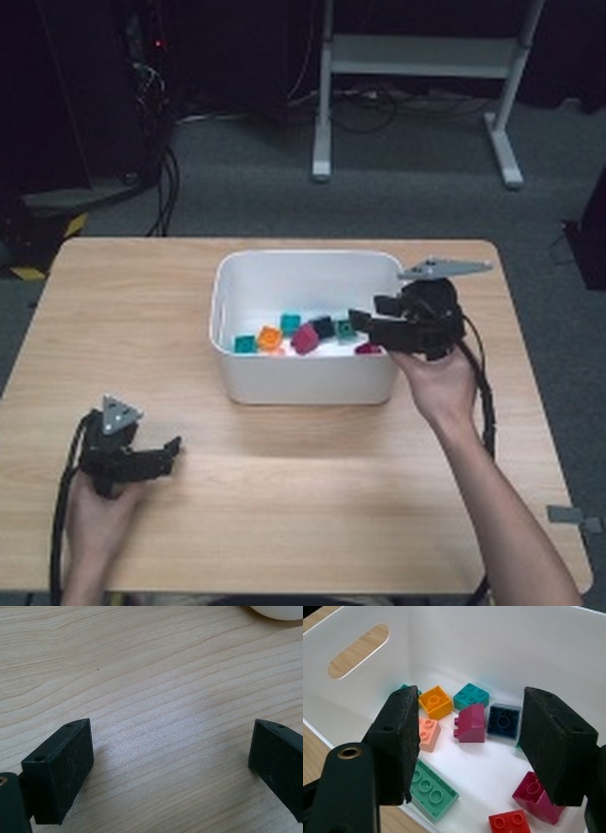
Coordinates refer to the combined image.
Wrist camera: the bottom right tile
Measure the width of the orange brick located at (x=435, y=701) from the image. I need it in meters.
The orange brick located at (x=435, y=701): about 0.033 m.
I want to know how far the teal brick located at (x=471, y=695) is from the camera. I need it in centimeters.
About 31.5 cm from the camera.
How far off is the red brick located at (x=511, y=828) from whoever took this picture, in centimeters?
It's roughly 22.1 cm from the lens.
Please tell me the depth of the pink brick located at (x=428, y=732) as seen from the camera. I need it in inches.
Close to 11.4 in.
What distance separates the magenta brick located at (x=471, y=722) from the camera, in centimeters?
Around 28.1 cm.
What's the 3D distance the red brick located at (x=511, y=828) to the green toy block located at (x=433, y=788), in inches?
I'd say 3.1 in.
